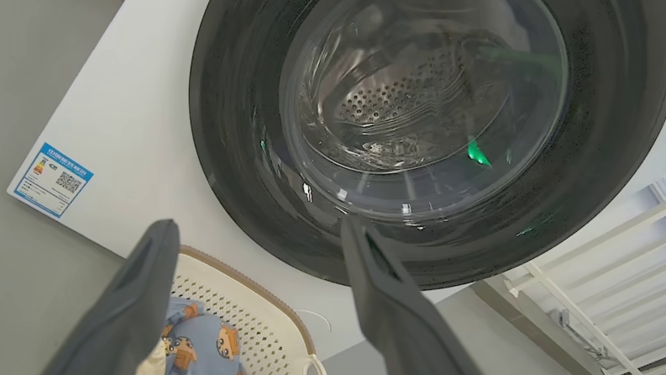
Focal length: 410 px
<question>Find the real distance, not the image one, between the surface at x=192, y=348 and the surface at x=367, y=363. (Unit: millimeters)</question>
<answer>Looks like 522 mm.</answer>
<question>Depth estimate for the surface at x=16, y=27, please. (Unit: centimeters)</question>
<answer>67.5 cm from the camera.</answer>
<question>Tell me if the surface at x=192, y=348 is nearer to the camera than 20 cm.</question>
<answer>nope</answer>
